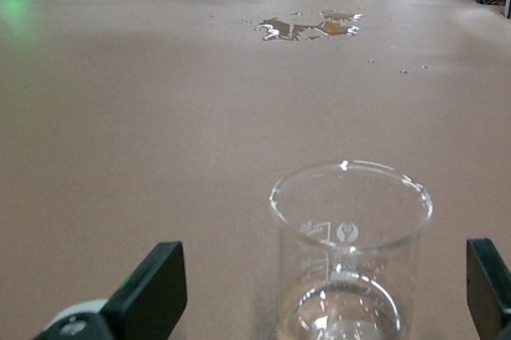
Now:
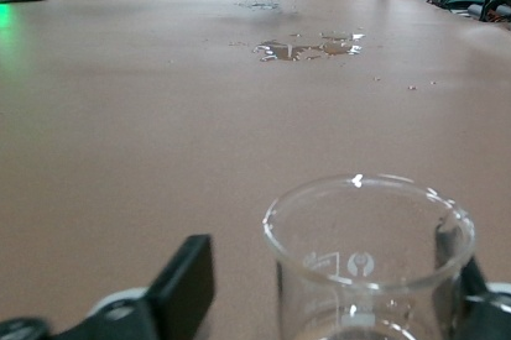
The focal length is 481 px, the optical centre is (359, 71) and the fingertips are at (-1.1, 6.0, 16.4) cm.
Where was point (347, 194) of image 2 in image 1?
[336, 177]
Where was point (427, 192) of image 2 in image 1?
[403, 178]
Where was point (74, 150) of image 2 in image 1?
[91, 123]
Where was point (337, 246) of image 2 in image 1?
[328, 217]
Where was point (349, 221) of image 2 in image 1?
[339, 199]
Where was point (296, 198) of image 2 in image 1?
[295, 179]
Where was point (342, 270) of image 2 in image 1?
[332, 236]
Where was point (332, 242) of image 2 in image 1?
[325, 214]
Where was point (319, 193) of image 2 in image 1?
[314, 175]
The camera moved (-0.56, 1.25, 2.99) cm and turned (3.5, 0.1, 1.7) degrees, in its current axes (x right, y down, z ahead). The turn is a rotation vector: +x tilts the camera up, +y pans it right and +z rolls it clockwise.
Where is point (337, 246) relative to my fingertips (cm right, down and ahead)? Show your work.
In image 1: (328, 217)
Lens distortion: small
Without the rotation = (328, 217) rotated by (-3.5, -0.1, -1.7) degrees = (331, 251)
Disparity in x = 331 - 337 = -6 px, too small to triangulate
Depth: about 16.8 cm
Right of the camera = (x - centre x) * depth / focal length = (337 - 359) * 16.8 / 481 = -0.8 cm
Down from the camera = (y - centre y) * depth / focal length = (246 - 71) * 16.8 / 481 = 6.1 cm
From the fingertips = (right, down, depth) - fingertips = (-0.8, 6.1, 16.8) - (-1.1, 6.0, 16.4) = (0.3, 0.1, 0.4) cm
Between the fingers? yes
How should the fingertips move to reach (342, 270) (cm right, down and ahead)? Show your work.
In image 1: (332, 236)
Lens distortion: small
Without the rotation = (332, 236) rotated by (-3.5, -0.1, -1.7) degrees = (336, 270)
Disparity in x = 336 - 342 = -6 px, too small to triangulate
Depth: about 16.8 cm
Right of the camera = (x - centre x) * depth / focal length = (342 - 359) * 16.8 / 481 = -0.6 cm
Down from the camera = (y - centre y) * depth / focal length = (270 - 71) * 16.8 / 481 = 7.0 cm
From the fingertips = (right, down, depth) - fingertips = (-0.6, 7.0, 16.8) - (-1.1, 6.0, 16.4) = (0.5, 1.0, 0.4) cm
Between the fingers? maybe
